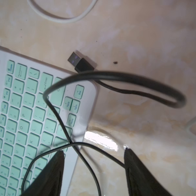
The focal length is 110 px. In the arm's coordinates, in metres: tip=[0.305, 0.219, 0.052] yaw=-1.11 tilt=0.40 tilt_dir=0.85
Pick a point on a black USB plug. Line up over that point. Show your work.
Black USB plug: pixel (81, 63)
Going straight down, the gripper lands at: (99, 135)
Error right in the image ~ -0.020 m
Error up in the image ~ 0.079 m
Image right, in the arm's axes = (cos(yaw), sin(yaw)) = (cos(-1.11), sin(-1.11)) = (0.445, -0.896)
Image up, in the arm's axes = (-sin(yaw), cos(yaw)) = (0.896, 0.445)
Move = error right * image right + error up * image up = -0.020 * (0.445, -0.896) + 0.079 * (0.896, 0.445) = (0.062, 0.053) m
Target = tip + move = (0.305, 0.219) + (0.062, 0.053) = (0.367, 0.272) m
Distance to move = sqrt(0.062**2 + 0.053**2) = 0.082 m
Lined up before the move (within 0.02 m)? 0.082 >= 0.02, so no
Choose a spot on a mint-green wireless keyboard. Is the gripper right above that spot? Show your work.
Mint-green wireless keyboard: pixel (22, 118)
Going straight down, the gripper lands at: (99, 135)
Error right in the image ~ -0.101 m
Error up in the image ~ 0.014 m
Image right, in the arm's axes = (cos(yaw), sin(yaw)) = (cos(-1.11), sin(-1.11)) = (0.445, -0.896)
Image up, in the arm's axes = (-sin(yaw), cos(yaw)) = (0.896, 0.445)
Move = error right * image right + error up * image up = -0.101 * (0.445, -0.896) + 0.014 * (0.896, 0.445) = (-0.032, 0.097) m
Target = tip + move = (0.305, 0.219) + (-0.032, 0.097) = (0.273, 0.316) m
Distance to move = sqrt((-0.032)**2 + 0.097**2) = 0.102 m
Lined up (within 0.02 m)? 0.102 >= 0.02, so no
